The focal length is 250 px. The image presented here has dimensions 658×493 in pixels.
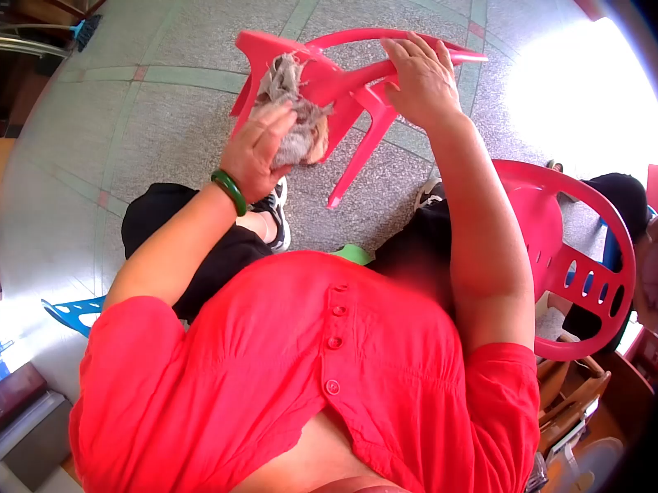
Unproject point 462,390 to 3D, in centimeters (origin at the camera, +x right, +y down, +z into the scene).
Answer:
(11.6, 11.8, 16.5)

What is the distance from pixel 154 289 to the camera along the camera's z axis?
242 mm

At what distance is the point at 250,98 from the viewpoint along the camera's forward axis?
0.33 meters

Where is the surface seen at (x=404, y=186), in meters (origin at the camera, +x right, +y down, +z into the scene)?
(0.233, -0.182, 0.738)

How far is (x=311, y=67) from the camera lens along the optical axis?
0.30 meters

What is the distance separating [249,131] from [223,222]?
129 millimetres

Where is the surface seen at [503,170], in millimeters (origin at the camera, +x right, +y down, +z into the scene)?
(461, -193, 523)

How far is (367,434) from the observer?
0.15m

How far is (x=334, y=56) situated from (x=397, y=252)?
0.66 metres

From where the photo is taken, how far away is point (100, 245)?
81.8 cm

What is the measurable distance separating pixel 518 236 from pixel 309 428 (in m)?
0.27

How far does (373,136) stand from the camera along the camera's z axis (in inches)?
19.33

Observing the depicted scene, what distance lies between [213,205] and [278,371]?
232 millimetres

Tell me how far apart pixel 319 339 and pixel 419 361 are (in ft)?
0.30

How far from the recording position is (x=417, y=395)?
0.569 feet

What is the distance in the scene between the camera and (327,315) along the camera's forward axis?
0.23 meters

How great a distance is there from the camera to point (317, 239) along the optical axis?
2.565ft
